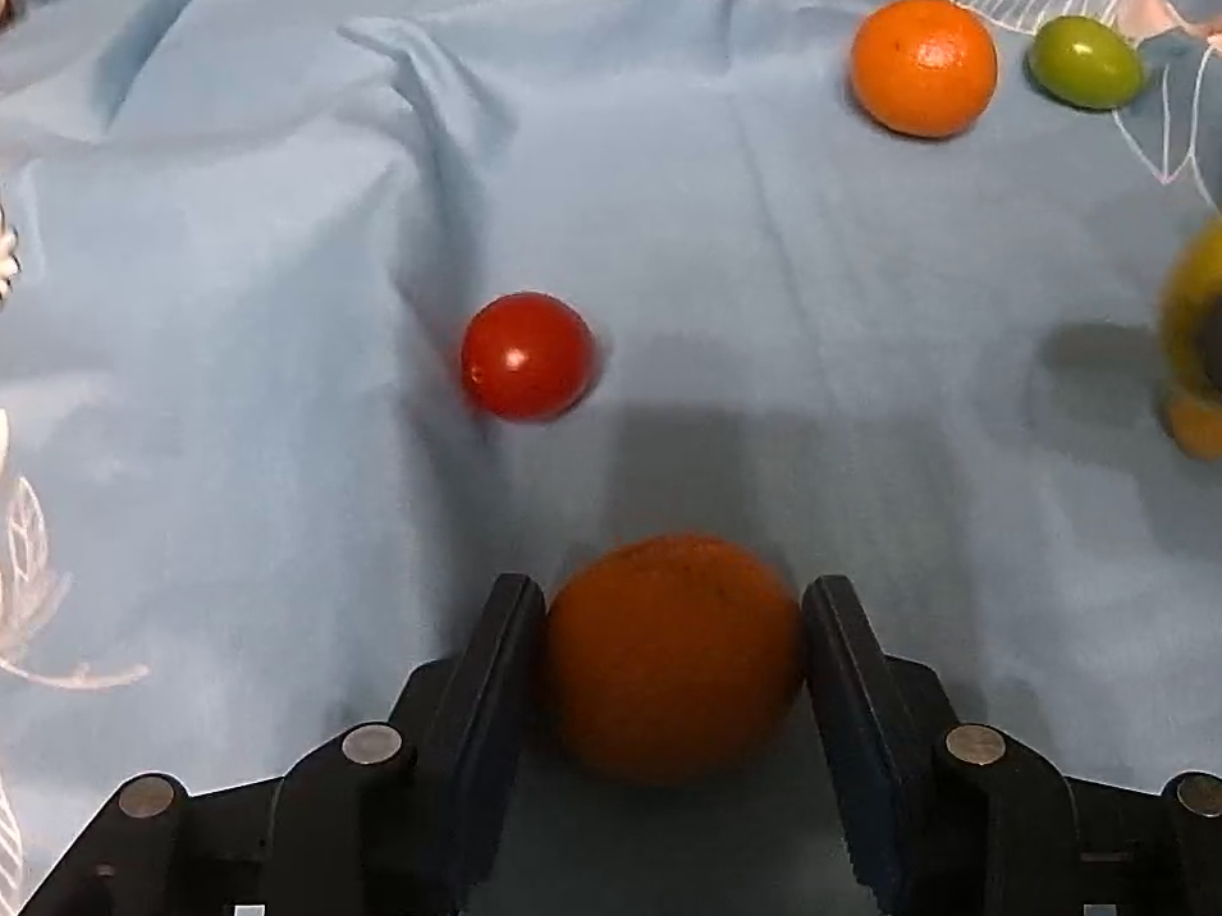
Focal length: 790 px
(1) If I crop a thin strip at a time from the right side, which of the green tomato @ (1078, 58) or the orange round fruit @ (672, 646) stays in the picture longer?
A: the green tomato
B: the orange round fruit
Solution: B
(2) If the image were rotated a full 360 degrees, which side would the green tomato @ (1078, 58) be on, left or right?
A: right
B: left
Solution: A
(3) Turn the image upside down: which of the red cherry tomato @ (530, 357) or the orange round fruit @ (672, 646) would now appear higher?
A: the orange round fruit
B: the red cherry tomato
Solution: A
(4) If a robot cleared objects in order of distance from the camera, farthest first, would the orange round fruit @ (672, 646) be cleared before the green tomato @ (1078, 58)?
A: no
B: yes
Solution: A
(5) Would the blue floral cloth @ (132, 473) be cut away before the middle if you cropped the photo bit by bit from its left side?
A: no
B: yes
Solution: B
